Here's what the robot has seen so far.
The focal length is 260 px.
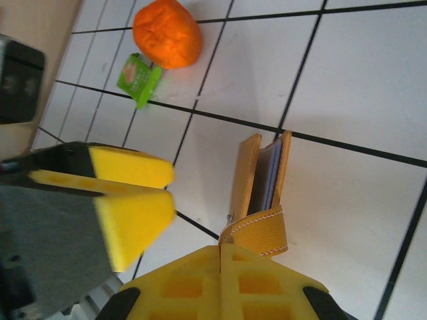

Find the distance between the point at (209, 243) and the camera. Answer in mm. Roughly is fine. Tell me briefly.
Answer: The camera is 227 millimeters from the point at (209, 243).
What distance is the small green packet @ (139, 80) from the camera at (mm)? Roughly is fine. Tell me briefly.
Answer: About 314 millimeters.
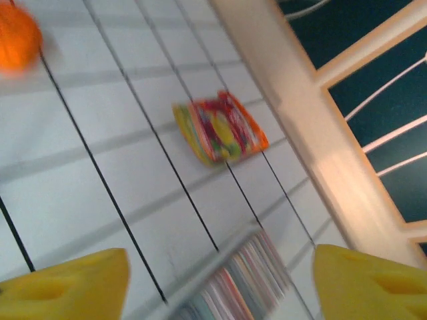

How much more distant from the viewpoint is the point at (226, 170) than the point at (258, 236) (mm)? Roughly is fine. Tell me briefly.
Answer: Roughly 88 millimeters farther from the camera.
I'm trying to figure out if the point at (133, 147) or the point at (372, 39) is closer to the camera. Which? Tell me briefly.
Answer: Going with the point at (133, 147).
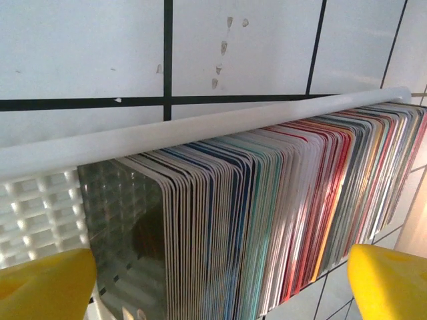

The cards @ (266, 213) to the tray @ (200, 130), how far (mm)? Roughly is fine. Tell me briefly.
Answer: Best guess: 39 millimeters.
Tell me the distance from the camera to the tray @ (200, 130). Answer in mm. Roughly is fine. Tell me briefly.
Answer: 87 millimeters, roughly.
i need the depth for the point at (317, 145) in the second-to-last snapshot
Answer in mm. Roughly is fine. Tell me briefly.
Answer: It's roughly 581 millimeters from the lens.
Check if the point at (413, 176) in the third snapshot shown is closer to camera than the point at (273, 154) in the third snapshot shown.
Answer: nope
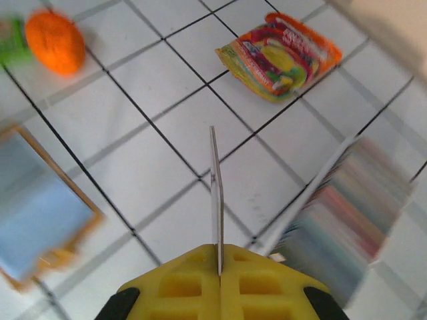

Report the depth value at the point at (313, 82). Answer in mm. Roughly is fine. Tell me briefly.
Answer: 408 millimeters, roughly.
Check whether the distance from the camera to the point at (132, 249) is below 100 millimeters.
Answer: nope
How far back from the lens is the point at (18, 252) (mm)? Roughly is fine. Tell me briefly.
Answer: The camera is 265 millimeters from the point at (18, 252).
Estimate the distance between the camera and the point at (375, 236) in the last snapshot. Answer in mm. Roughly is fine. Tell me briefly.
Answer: Its depth is about 278 millimeters.
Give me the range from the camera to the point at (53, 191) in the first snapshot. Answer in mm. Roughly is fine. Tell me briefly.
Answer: Somewhere near 98 millimeters.
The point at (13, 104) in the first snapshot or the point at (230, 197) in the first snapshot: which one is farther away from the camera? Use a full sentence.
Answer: The point at (230, 197) in the first snapshot sits farther back.
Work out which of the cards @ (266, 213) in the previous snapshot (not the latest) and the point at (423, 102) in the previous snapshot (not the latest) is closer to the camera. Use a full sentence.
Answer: The cards @ (266, 213) in the previous snapshot (not the latest) is closest.
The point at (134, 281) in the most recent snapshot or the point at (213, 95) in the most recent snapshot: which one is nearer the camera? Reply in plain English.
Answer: Going with the point at (134, 281) in the most recent snapshot.
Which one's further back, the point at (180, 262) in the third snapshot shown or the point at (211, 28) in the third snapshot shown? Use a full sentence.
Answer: The point at (211, 28) in the third snapshot shown is further away.
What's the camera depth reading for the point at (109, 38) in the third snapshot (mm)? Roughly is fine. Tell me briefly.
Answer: The depth is 98 millimeters.
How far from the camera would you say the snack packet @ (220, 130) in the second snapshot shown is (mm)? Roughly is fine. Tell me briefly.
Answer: Depth: 408 millimeters.
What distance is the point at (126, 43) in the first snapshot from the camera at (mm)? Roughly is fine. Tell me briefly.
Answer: Roughly 379 millimeters.
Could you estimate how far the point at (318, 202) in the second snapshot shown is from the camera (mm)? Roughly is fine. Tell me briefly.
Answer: Depth: 563 millimeters.
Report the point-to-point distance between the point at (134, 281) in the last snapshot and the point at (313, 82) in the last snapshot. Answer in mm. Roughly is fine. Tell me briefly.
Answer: ~414 millimeters
